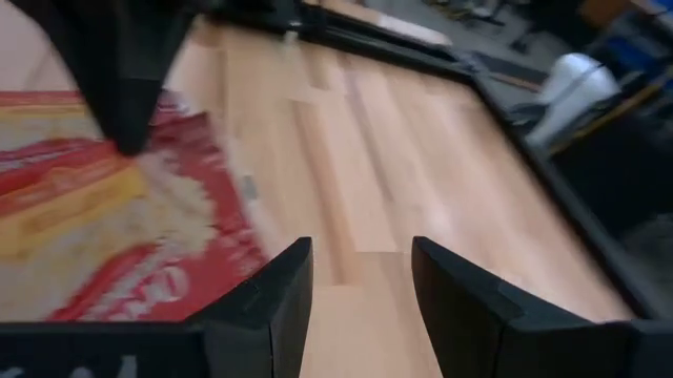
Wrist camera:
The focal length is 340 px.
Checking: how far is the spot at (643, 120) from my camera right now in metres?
1.849 metres
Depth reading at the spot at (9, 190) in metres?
0.182 metres
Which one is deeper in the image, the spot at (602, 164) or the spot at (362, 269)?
the spot at (602, 164)
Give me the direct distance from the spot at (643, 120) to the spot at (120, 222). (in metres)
2.490 metres
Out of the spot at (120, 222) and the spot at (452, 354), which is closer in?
the spot at (452, 354)
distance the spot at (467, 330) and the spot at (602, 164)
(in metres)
2.391 metres
